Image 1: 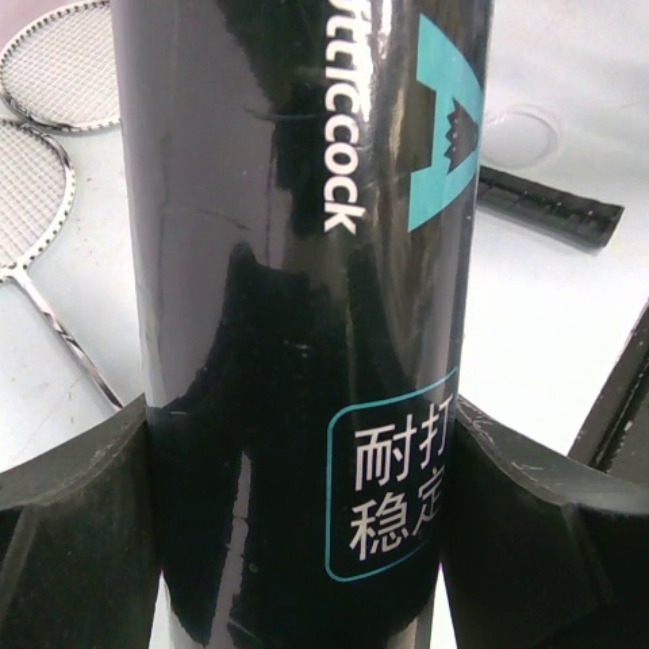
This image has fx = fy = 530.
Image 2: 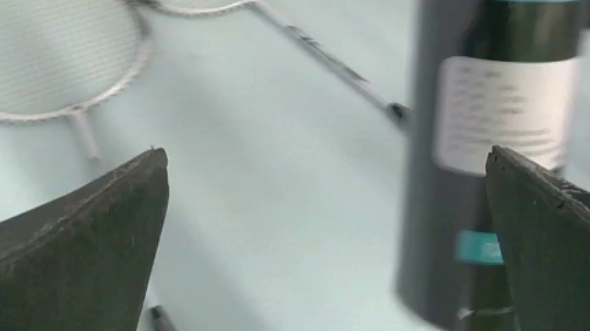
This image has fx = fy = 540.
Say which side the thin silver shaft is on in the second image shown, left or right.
Right

